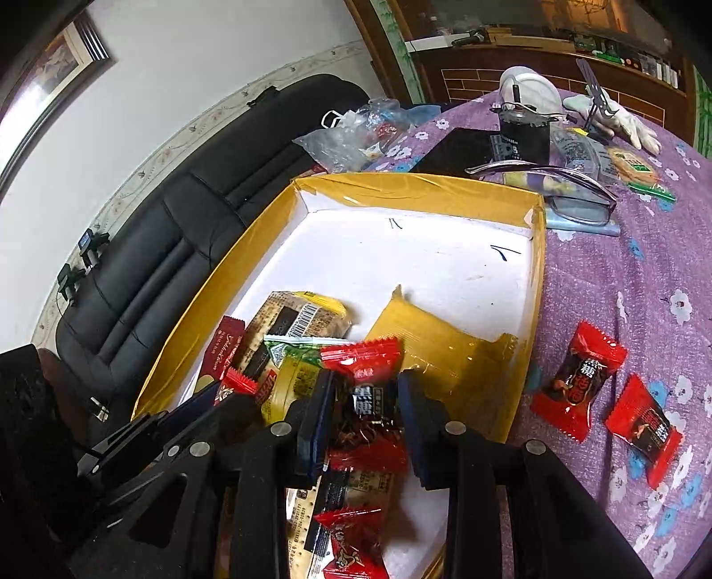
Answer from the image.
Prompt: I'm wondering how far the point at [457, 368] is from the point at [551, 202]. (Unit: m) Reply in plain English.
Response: Approximately 0.170 meters.

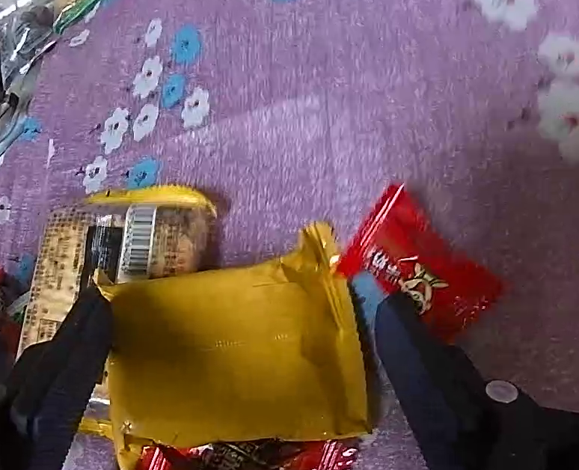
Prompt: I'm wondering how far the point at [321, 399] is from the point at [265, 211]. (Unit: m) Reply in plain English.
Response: Approximately 0.073 meters.

